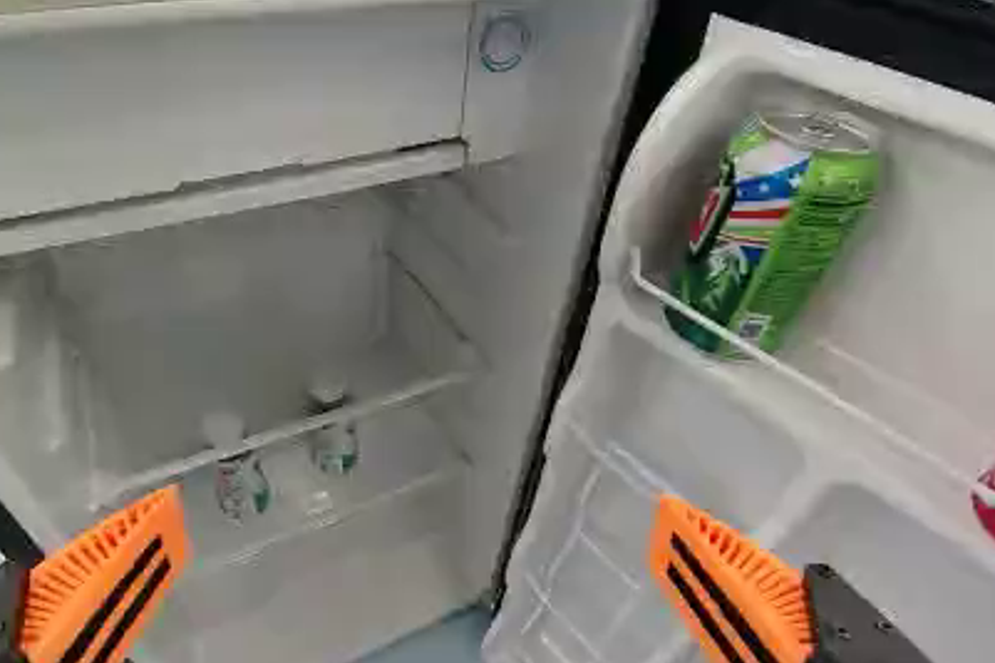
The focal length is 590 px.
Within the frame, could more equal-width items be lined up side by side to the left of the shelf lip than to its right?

No

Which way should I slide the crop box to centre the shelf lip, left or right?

Left

